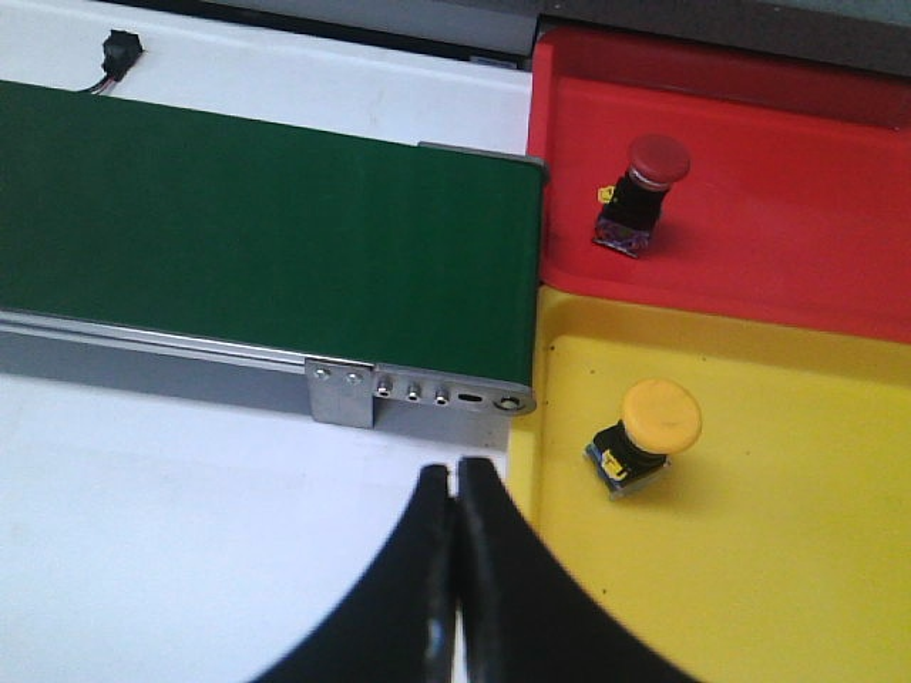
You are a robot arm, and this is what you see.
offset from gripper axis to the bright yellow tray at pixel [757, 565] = 15.6 cm to the right; 17.7 cm down
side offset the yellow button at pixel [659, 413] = 9.3 cm to the right
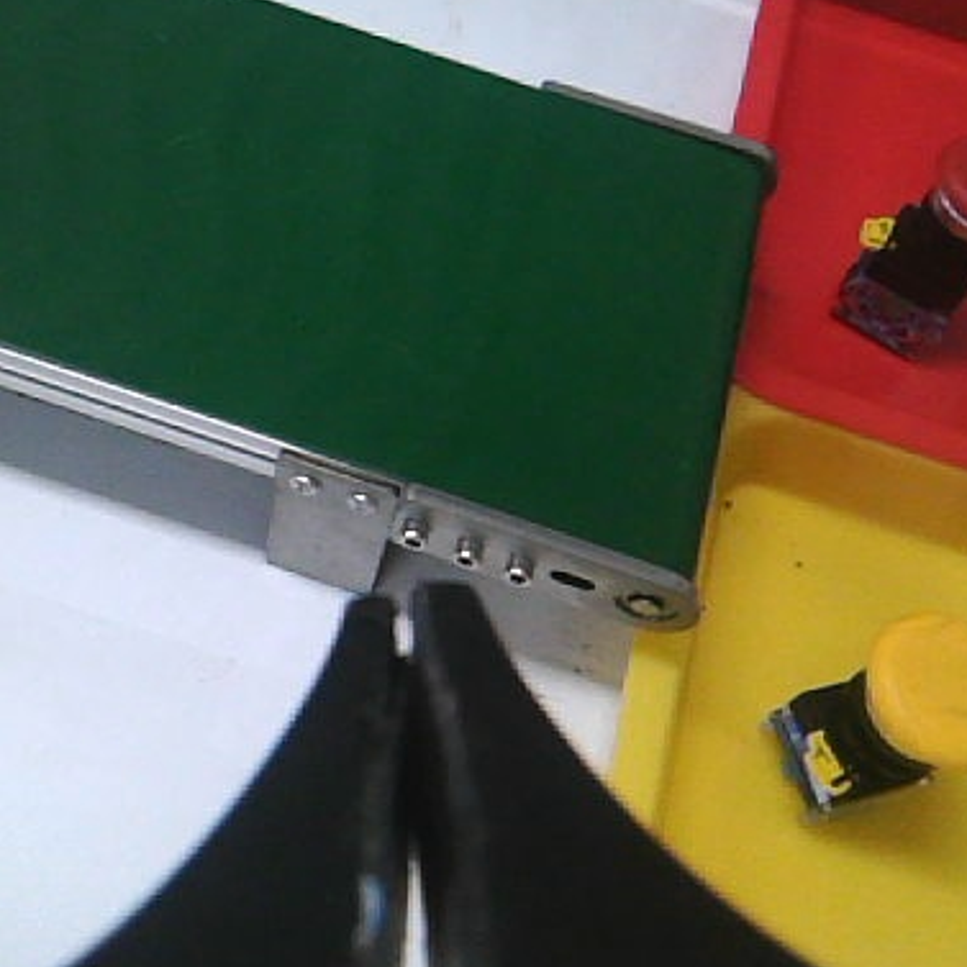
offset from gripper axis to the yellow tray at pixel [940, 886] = 14.3 cm to the right; 18.9 cm down
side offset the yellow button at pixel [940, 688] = 12.2 cm to the right
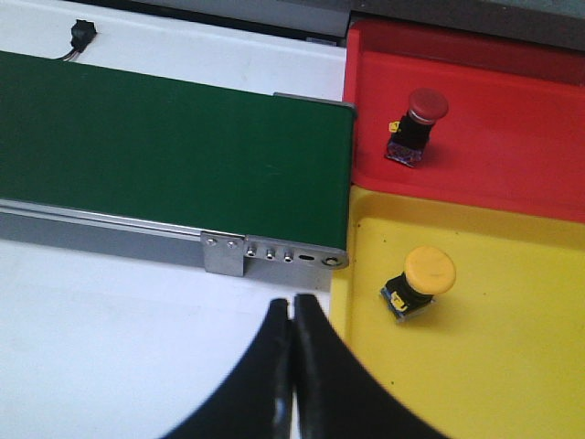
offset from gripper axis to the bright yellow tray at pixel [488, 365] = 15.7 cm to the right; 17.7 cm down
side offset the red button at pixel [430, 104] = 12.3 cm to the right
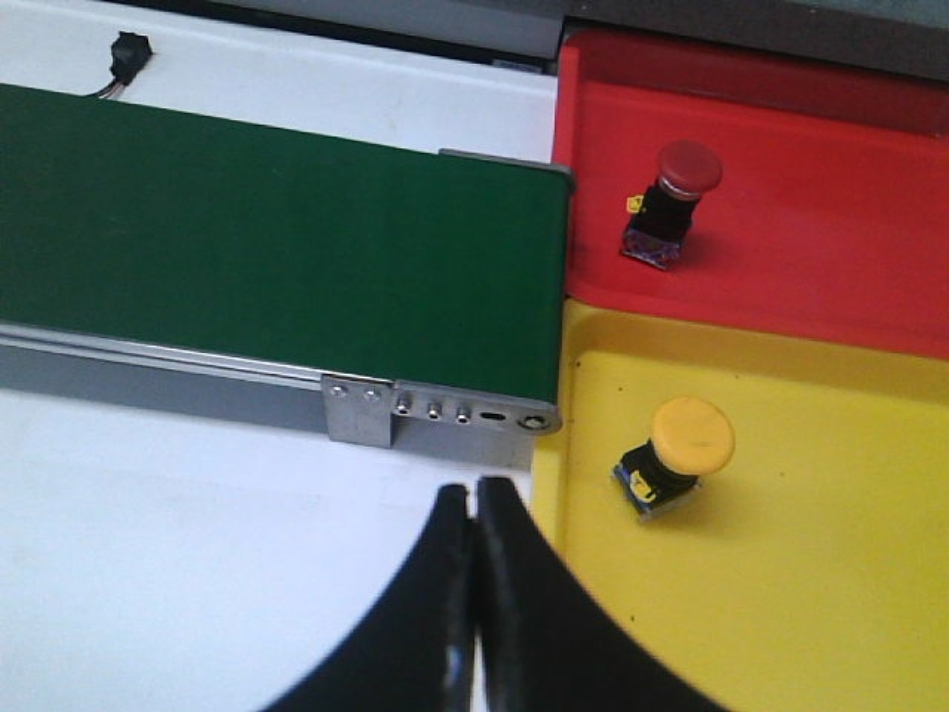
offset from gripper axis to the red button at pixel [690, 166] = 11.9 cm to the right; 1.7 cm up
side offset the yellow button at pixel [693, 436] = 9.6 cm to the right
